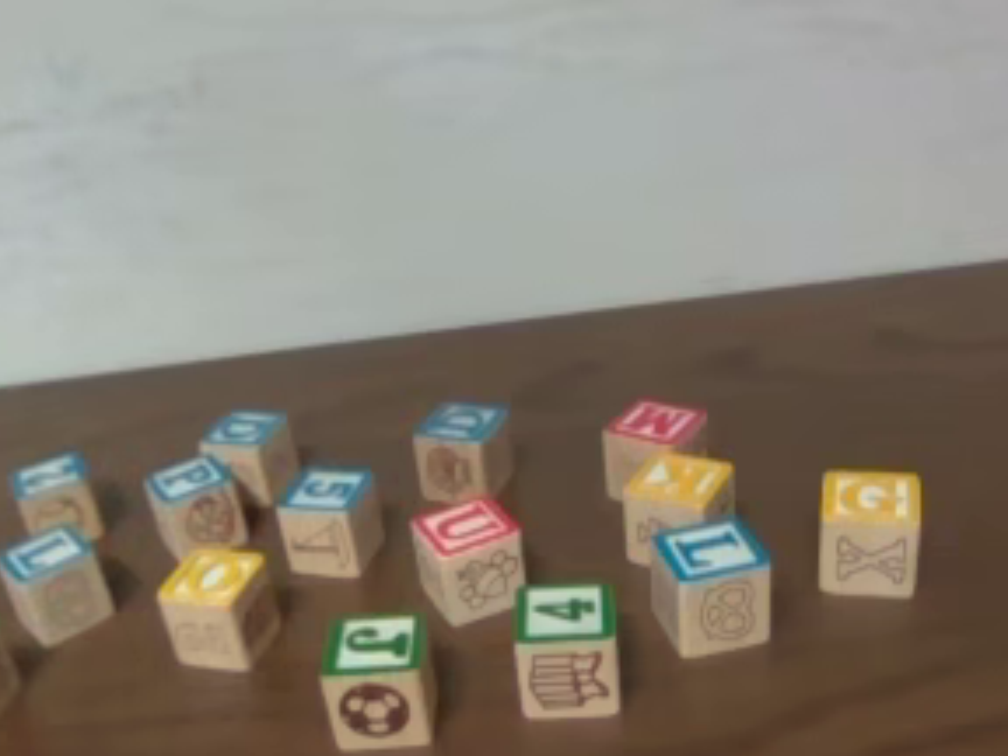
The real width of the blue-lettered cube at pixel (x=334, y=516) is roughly 39mm.
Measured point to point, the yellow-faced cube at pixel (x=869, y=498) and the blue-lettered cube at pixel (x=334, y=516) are 184mm apart.
